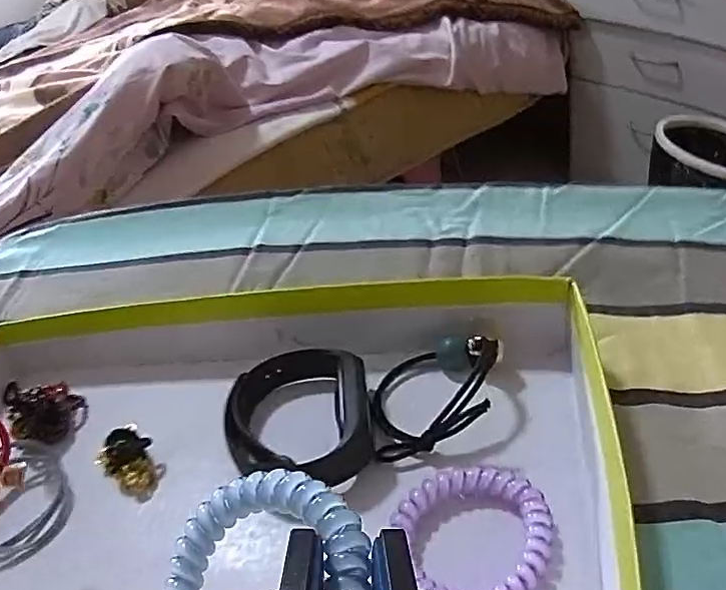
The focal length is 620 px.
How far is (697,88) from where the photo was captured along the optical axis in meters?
0.997

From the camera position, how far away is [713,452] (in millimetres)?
190

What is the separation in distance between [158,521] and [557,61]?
1.179 meters

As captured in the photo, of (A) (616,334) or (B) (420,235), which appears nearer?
(A) (616,334)

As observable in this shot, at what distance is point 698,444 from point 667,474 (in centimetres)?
1.9

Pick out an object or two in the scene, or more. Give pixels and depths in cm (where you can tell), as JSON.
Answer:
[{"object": "blue coil tie", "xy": [245, 523]}, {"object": "tray", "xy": [606, 423], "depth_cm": 17.2}]

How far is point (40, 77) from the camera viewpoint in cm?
130.6

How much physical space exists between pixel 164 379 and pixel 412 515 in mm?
134

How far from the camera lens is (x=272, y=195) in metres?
0.376

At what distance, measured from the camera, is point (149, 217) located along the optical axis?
15.23 inches

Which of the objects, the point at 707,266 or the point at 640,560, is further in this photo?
the point at 707,266

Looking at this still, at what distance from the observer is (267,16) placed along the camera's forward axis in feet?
3.171

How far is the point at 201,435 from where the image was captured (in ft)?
0.761

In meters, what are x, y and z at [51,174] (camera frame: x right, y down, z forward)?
(-0.350, -0.149, 0.633)

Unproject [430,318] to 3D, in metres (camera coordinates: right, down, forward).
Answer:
(0.026, 0.009, 0.242)

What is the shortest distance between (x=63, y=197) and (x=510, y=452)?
623mm

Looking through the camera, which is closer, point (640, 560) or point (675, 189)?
point (640, 560)

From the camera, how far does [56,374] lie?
10.96 inches
